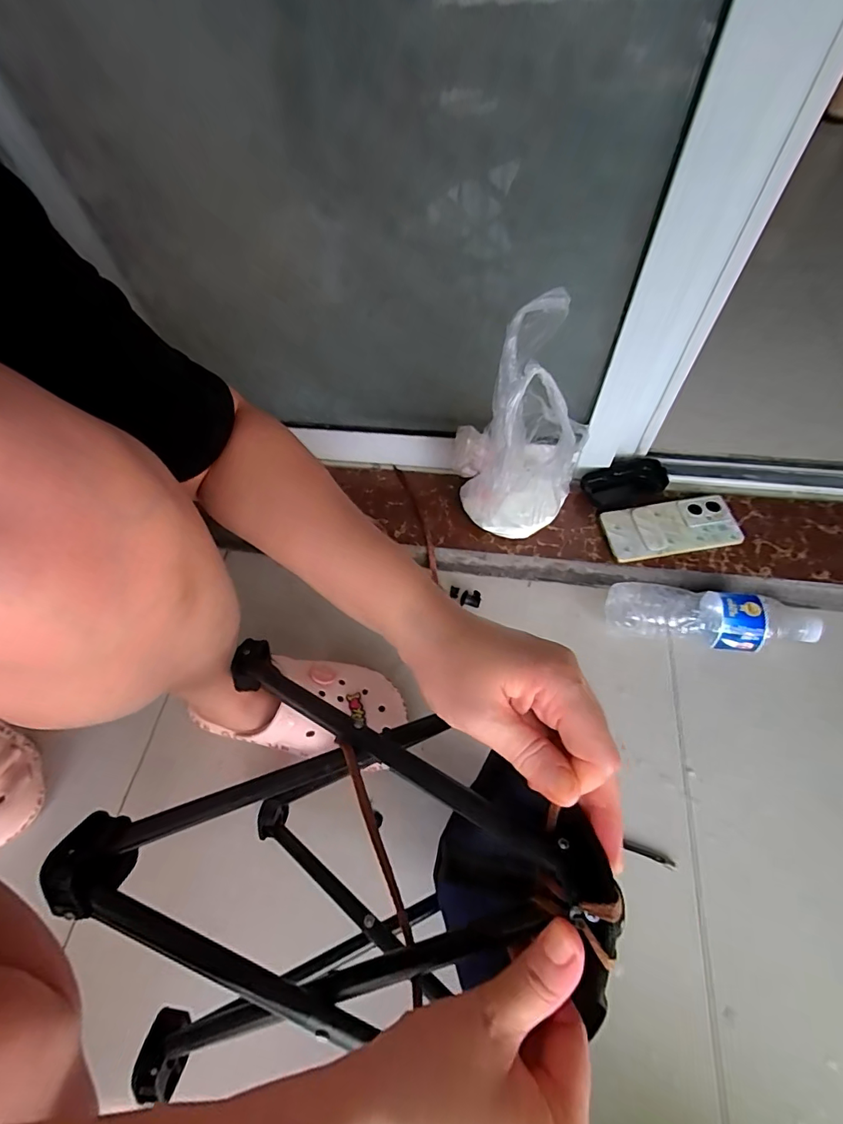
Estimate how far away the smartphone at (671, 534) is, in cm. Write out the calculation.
Edge pixels: (605, 538), (733, 516)
True span parallel to the image plane ≈ 16.6 cm
Apparent span = √((733 - 605)² + (538 - 516)²) = 130 px
Focal length ≈ 460 px
Depth = focal length · true span / apparent span = 460 · 16.6 / 130 = 58.7 cm
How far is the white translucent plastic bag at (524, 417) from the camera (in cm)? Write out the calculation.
Edge pixels: (567, 293), (488, 532)
True span parallel to the image plane ≈ 28.2 cm
Apparent span = √((567 - 488)² + (532 - 293)²) = 252 px
Depth = focal length · true span / apparent span = 460 · 28.2 / 252 = 51.5 cm
